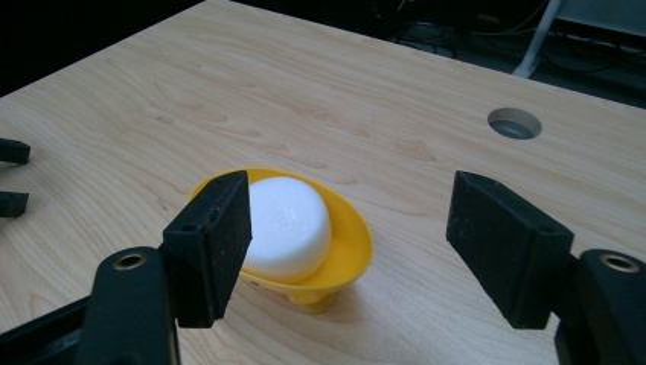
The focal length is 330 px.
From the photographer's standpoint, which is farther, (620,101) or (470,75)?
(620,101)

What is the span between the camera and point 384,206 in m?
0.273

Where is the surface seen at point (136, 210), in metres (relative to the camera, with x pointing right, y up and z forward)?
(-0.163, -0.025, 0.288)

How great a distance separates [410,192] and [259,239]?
0.480 ft

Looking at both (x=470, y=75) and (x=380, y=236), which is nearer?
(x=380, y=236)

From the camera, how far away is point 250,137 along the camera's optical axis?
1.116ft

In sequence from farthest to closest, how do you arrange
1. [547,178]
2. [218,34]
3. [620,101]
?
1. [620,101]
2. [218,34]
3. [547,178]

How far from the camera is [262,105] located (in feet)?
1.230

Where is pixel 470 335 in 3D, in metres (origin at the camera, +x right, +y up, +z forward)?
(0.092, -0.095, 0.205)

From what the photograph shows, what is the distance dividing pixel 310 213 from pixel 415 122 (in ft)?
0.633

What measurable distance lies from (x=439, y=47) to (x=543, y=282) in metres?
1.743

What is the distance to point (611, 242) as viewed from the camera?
239 millimetres

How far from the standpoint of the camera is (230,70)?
42.9 cm

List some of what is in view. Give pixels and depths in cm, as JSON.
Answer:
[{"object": "bowl", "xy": [351, 251], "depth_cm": 20.2}, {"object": "puck", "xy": [290, 221], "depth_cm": 19.2}]

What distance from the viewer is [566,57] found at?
154.4 centimetres

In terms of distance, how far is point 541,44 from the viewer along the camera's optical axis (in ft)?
4.311

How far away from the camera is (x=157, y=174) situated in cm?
31.6

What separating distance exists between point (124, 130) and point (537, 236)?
0.403 metres
